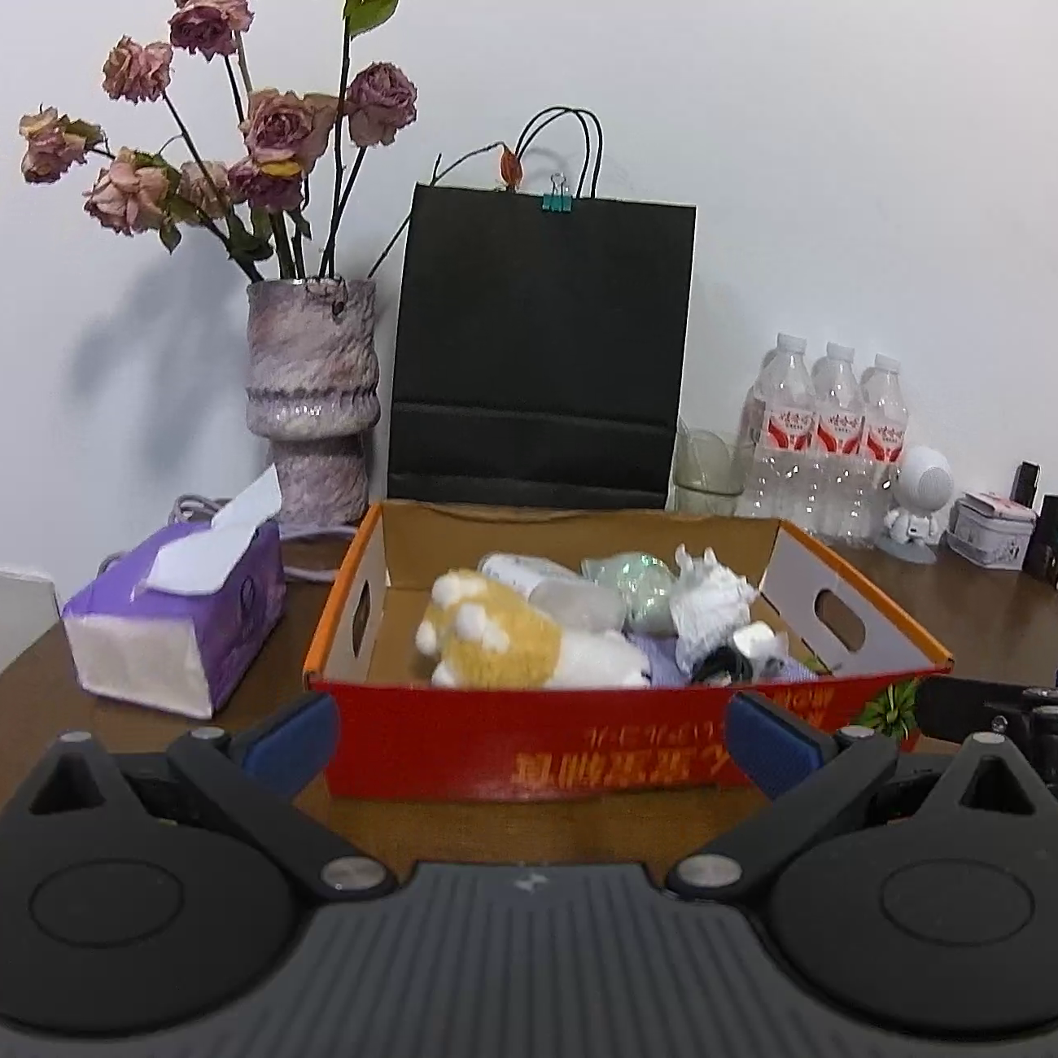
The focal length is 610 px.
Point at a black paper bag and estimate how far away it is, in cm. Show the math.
Location: (539, 328)
Opposite edges: (397, 340), (682, 364)
Size in the image = √((682 - 397)² + (364 - 340)²) = 286 px
Real size ≈ 24.7 cm
Depth = focal length × real size / size in the image = 610 × 24.7 / 286 = 52.7 cm
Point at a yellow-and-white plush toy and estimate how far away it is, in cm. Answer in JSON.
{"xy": [489, 640], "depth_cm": 26.8}
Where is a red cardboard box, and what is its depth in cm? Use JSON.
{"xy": [413, 740], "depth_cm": 24.4}
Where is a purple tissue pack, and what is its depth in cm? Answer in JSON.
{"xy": [141, 644], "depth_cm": 27.4}
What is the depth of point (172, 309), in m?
0.583
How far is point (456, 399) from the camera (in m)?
0.517
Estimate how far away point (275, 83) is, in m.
0.480
